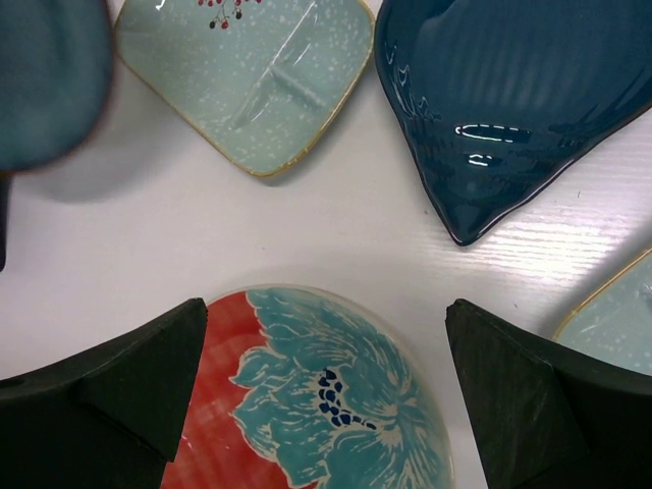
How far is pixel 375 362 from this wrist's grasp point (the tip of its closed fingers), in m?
0.104

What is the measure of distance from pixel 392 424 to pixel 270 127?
8.51 inches

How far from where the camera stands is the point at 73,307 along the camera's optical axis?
1.165ft

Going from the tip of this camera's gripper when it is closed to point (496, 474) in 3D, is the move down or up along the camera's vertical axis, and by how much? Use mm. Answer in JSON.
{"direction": "down", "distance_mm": 39}

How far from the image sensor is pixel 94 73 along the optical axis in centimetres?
23.0

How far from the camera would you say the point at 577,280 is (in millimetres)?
221

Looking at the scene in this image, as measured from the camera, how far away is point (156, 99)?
335mm

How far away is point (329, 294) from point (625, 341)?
0.157 meters

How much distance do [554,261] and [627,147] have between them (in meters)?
0.072

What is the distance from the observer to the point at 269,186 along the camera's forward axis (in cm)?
29.2

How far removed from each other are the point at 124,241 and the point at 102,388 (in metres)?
0.291

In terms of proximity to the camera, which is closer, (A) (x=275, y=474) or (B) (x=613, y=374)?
(B) (x=613, y=374)

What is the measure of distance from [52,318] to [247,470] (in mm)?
235

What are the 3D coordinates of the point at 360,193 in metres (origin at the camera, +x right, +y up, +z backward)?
(0.018, 0.038, -0.268)

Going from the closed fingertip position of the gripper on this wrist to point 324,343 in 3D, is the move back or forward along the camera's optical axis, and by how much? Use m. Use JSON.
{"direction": "forward", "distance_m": 0.105}

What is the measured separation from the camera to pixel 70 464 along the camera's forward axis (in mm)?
71

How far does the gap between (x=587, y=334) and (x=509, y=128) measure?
11.8 centimetres

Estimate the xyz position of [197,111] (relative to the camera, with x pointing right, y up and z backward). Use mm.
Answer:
(-107, 108, -313)

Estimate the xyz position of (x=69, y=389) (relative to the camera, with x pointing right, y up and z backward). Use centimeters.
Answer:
(-4.7, -2.5, -7.1)

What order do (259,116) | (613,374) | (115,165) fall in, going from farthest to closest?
(115,165), (259,116), (613,374)

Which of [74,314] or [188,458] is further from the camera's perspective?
[74,314]

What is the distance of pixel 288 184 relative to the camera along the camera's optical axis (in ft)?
0.941

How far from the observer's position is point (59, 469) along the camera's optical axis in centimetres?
6.8

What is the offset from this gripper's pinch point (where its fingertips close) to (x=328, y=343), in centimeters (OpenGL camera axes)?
(0.0, -3.8, -10.4)

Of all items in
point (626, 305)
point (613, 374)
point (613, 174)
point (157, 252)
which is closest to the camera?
point (613, 374)

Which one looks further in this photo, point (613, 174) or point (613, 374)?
point (613, 174)

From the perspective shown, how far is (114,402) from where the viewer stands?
0.280ft
